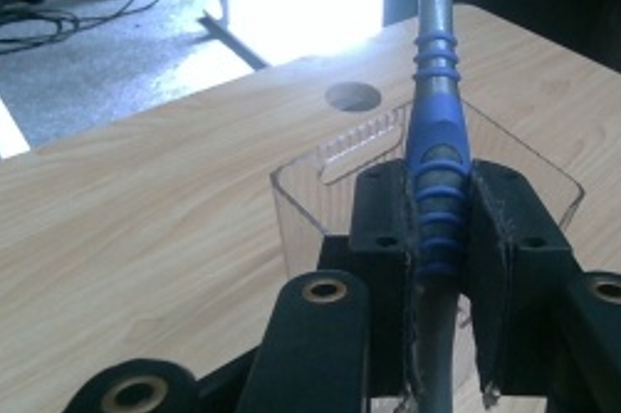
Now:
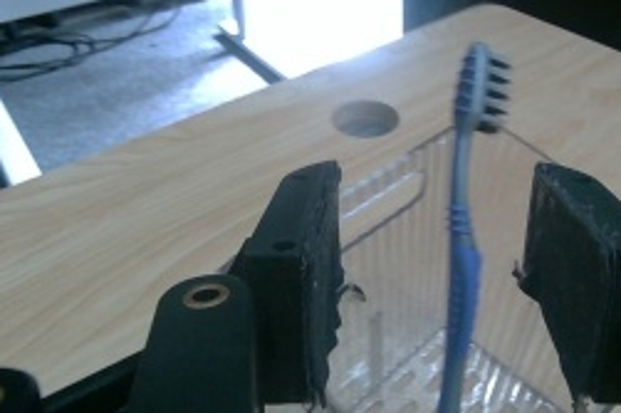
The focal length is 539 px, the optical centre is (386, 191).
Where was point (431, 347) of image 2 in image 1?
hidden
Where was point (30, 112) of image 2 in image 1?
[16, 86]
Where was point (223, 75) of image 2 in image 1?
[208, 58]
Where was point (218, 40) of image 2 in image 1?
[203, 24]
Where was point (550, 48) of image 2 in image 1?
[512, 44]
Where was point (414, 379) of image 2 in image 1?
hidden
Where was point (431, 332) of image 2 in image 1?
hidden
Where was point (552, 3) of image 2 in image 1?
[525, 3]
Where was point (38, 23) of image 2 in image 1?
out of view
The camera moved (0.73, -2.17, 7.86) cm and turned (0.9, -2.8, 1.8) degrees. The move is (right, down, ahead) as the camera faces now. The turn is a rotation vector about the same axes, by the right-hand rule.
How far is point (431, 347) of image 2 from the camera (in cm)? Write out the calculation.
In image 1: hidden, so can't triangulate
Depth ≈ 24.7 cm
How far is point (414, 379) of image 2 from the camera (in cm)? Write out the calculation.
In image 1: hidden, so can't triangulate
Depth ≈ 23.7 cm
